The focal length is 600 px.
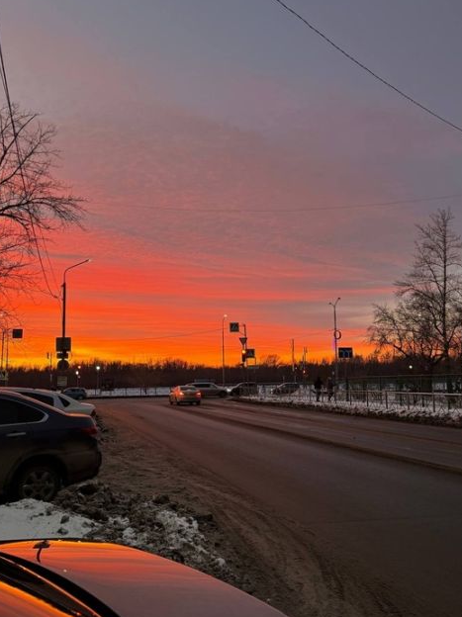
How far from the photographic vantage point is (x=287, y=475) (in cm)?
1131

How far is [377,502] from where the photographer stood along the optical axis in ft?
28.4

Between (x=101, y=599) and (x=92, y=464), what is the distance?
6.93m

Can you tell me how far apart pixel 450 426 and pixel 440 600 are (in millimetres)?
20592

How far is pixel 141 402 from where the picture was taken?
167ft

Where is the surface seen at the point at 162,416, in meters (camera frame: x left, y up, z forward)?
(3.46, -5.50, 30.11)

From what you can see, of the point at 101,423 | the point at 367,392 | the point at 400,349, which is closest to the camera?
the point at 101,423

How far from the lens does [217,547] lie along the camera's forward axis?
6.36 metres

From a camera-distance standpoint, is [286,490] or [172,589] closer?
[172,589]

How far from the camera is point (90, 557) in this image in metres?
2.94

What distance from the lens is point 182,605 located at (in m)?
2.28

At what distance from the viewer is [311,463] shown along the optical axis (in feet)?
41.8

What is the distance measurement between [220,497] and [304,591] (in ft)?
13.8

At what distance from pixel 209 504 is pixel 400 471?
4463 mm

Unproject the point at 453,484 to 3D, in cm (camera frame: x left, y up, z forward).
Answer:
(-372, -294, 995)

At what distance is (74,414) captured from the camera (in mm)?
9228

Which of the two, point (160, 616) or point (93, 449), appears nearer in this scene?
point (160, 616)

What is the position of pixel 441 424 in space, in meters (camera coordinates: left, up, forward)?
(-8.81, -4.87, 24.92)

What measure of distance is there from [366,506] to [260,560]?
2918 mm

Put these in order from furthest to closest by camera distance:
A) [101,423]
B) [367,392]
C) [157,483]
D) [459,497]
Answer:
1. [367,392]
2. [101,423]
3. [157,483]
4. [459,497]

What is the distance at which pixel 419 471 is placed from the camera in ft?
37.3

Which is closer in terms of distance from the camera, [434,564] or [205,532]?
[434,564]

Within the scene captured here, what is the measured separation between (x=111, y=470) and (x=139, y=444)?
5263mm
